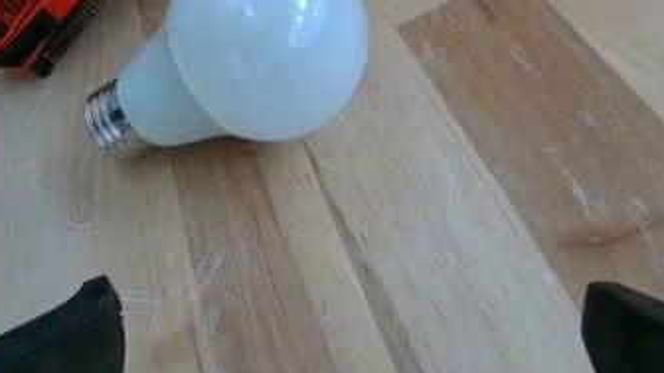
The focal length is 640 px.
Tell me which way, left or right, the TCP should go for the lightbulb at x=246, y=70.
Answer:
left
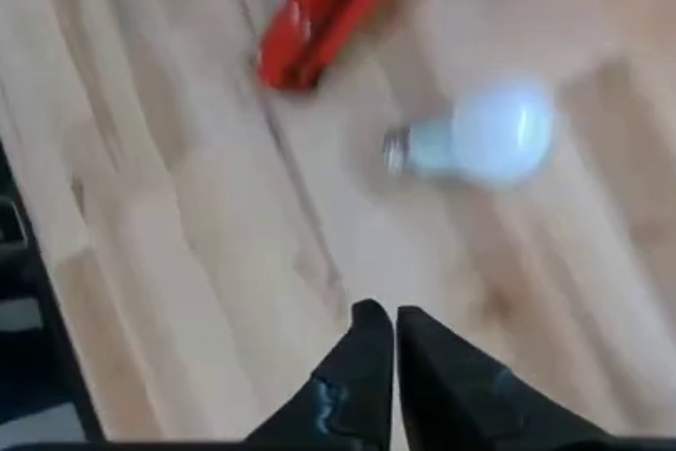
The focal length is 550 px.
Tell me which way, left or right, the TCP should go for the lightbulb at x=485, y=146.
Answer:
right
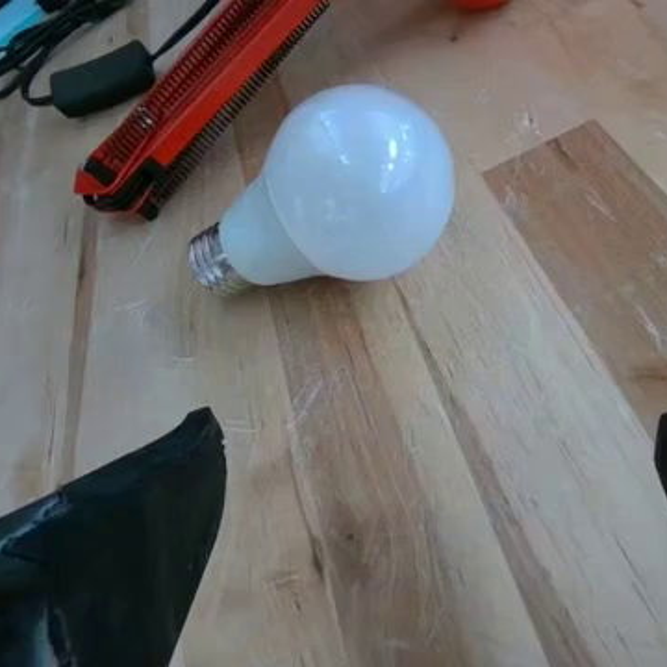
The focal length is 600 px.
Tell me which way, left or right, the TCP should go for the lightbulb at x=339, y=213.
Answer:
left
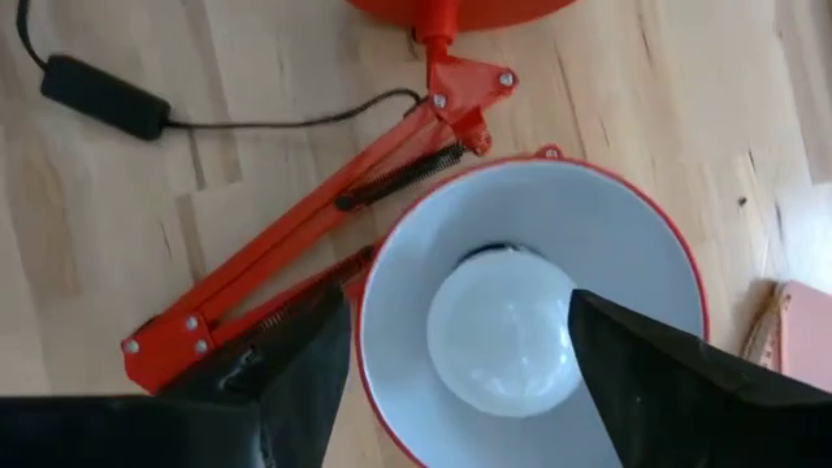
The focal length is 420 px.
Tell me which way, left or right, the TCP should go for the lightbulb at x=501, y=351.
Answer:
right
